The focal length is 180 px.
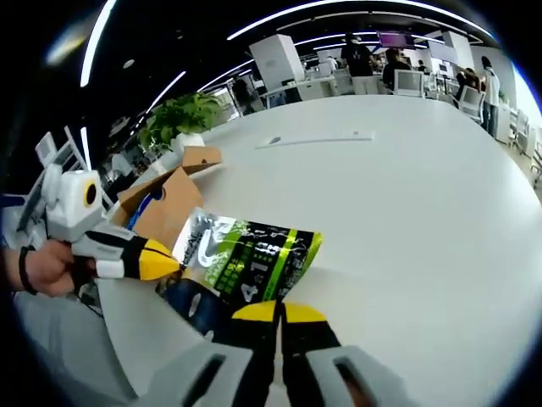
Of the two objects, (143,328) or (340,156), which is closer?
(143,328)

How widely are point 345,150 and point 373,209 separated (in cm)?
16.2

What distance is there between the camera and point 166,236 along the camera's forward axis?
22.5 centimetres

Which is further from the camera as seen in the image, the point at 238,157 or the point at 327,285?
the point at 238,157

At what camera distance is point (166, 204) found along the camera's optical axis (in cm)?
23.4

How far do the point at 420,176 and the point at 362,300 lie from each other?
7.68 inches

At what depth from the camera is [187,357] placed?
4.6 centimetres

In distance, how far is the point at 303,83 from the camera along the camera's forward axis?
236.4cm

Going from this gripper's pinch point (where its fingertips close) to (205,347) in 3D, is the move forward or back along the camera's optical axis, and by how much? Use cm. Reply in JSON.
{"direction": "back", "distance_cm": 7.4}

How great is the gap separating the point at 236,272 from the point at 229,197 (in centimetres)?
20.2

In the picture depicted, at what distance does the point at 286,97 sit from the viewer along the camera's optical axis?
12.063 feet

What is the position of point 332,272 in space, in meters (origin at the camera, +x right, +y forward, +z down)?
(0.049, 0.153, 0.050)

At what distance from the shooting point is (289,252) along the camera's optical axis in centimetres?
13.6

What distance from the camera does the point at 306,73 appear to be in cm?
384.5

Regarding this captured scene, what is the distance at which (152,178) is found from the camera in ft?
2.75

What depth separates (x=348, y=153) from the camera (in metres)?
0.29

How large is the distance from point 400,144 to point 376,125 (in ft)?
0.39

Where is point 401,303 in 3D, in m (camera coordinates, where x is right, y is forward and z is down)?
(0.100, 0.107, 0.069)

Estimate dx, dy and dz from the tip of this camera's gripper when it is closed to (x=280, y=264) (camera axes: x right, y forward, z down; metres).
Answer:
(-0.010, 0.005, -0.020)

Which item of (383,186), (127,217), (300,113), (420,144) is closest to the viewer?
(383,186)

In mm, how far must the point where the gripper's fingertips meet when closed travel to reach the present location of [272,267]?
25

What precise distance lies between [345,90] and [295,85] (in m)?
0.90

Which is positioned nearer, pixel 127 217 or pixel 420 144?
pixel 420 144

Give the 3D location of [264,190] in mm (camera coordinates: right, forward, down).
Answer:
(-23, 289, -45)

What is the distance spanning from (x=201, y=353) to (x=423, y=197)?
251 millimetres

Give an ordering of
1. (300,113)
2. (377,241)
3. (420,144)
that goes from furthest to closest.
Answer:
(300,113), (420,144), (377,241)

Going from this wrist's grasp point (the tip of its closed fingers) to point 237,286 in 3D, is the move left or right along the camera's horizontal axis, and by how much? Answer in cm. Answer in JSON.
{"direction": "left", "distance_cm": 4.5}
